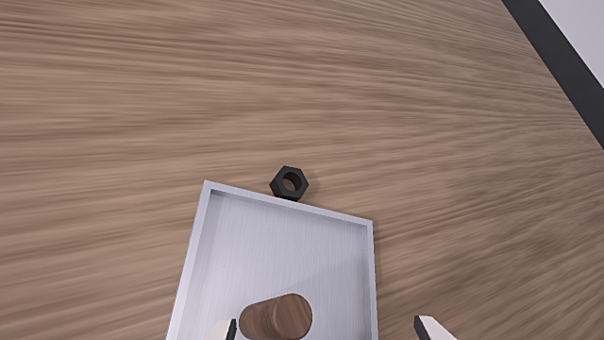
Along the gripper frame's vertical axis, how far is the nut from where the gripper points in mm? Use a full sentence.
In the end effector frame, the vertical misalignment between the approach axis and the nut is 27 mm up.
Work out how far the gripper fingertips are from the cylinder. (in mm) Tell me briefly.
Distance from the fingertips to the cylinder: 23 mm.
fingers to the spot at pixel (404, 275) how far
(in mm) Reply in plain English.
Distance from the fingertips to the spot at pixel (404, 275): 155 mm.
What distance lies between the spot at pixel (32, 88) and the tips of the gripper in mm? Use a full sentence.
The separation between the fingertips and the spot at pixel (32, 88) measures 235 mm.
